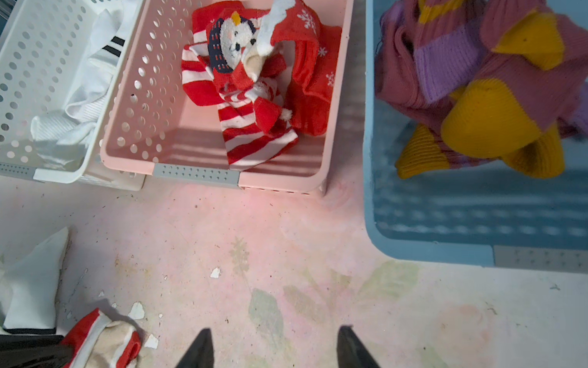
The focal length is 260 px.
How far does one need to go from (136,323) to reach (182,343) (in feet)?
0.20

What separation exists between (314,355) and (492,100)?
0.23 metres

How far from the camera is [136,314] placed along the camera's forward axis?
10.47 inches

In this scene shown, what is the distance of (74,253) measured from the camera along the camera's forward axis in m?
0.30

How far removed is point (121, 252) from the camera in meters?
0.29

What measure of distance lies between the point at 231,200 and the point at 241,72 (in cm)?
12.5

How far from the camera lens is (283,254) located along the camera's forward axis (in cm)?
25.9

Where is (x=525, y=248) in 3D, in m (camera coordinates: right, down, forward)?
(0.125, 0.033, 0.155)

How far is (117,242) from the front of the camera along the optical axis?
29.4 cm

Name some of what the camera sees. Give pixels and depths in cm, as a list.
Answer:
- pink basket (135,90): 25.3 cm

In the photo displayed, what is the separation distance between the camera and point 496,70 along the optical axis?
200 mm

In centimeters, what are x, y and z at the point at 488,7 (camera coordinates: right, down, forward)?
(12.9, -11.1, 19.2)

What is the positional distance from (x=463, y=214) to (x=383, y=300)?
9.9cm

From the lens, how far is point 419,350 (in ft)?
0.72

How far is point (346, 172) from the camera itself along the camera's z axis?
0.889ft

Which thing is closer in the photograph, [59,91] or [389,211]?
[389,211]

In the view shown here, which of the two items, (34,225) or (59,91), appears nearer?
(34,225)

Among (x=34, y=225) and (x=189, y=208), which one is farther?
(x=34, y=225)
